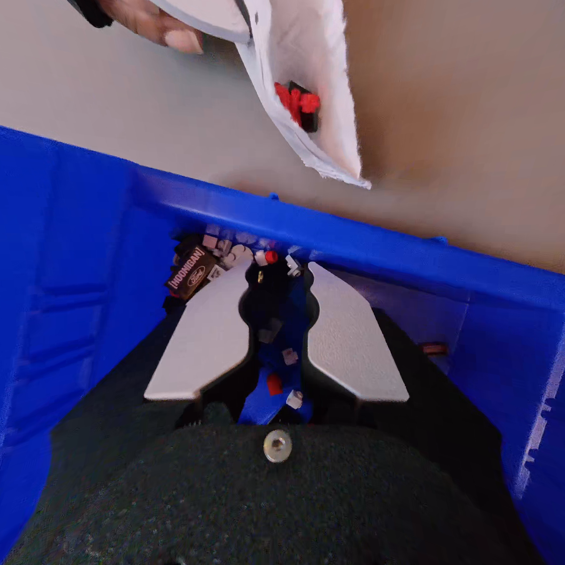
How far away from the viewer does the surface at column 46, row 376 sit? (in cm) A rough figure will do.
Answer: 9
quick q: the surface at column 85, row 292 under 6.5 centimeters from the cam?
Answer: No
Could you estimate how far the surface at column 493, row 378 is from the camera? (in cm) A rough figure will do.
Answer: 12
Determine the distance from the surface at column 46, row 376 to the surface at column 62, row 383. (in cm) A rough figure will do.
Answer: 1
